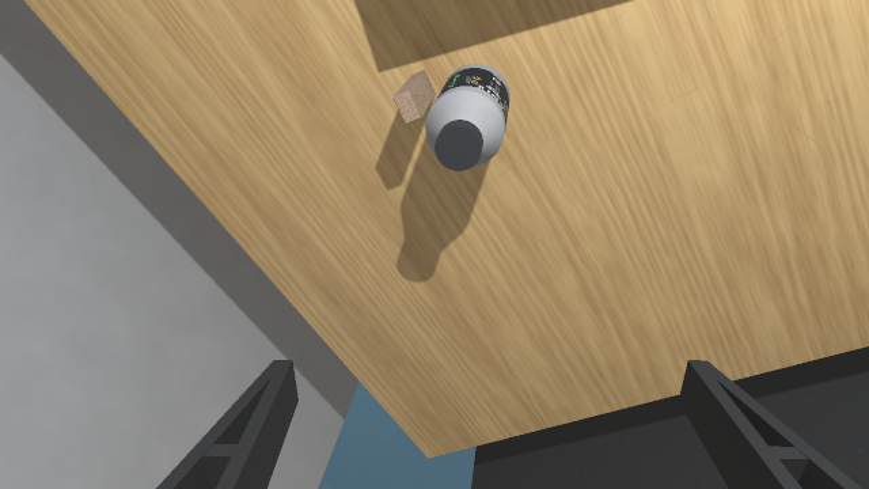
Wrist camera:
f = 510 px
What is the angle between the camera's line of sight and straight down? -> 33°
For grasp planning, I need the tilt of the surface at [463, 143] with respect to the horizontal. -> 0°
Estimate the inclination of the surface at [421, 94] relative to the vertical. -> 0°
